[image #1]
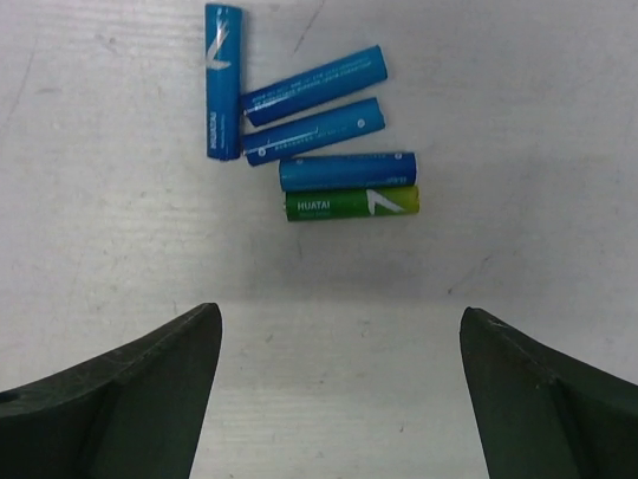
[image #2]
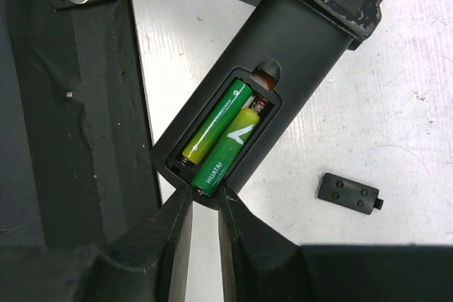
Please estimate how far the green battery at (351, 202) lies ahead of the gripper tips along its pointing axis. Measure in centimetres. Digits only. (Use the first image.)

2.6

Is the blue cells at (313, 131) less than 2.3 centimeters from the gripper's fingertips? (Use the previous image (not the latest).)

No

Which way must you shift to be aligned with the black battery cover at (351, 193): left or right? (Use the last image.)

right

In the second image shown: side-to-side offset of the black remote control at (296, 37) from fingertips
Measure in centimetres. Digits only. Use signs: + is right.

4.2

